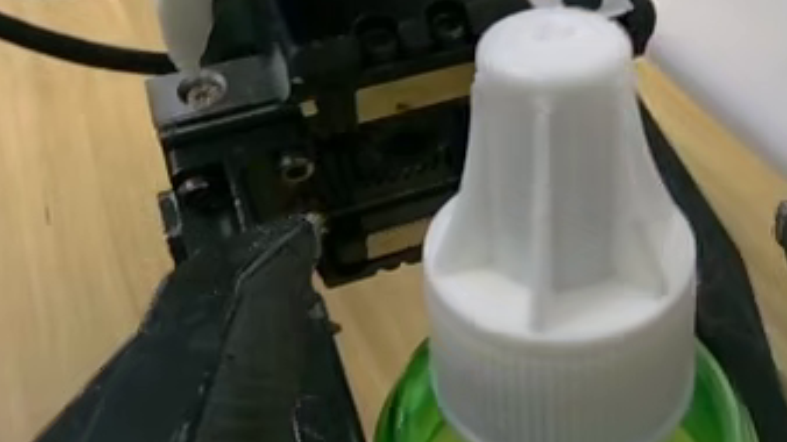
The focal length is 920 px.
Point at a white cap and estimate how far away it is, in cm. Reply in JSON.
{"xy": [559, 257], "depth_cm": 7.8}
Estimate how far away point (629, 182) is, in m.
0.077
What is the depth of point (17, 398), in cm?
29.0
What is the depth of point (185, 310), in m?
0.075
